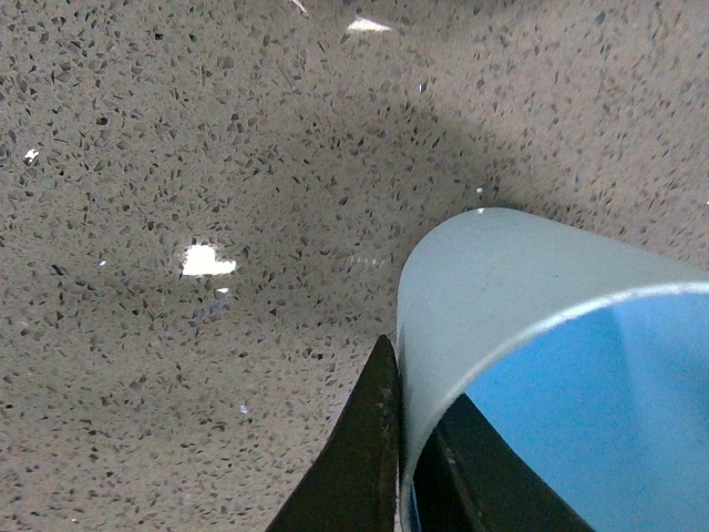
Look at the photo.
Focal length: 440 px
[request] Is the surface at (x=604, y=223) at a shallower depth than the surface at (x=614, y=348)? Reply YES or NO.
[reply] NO
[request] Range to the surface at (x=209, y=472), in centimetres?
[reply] around 15.5 cm
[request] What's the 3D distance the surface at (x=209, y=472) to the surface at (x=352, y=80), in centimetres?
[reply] around 14.1 cm
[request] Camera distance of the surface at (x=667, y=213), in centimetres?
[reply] around 16.7 cm
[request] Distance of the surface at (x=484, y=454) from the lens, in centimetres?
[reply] around 6.5 cm
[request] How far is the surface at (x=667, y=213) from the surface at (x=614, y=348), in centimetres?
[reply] around 7.2 cm
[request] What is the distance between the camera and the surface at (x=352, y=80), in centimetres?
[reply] around 13.5 cm
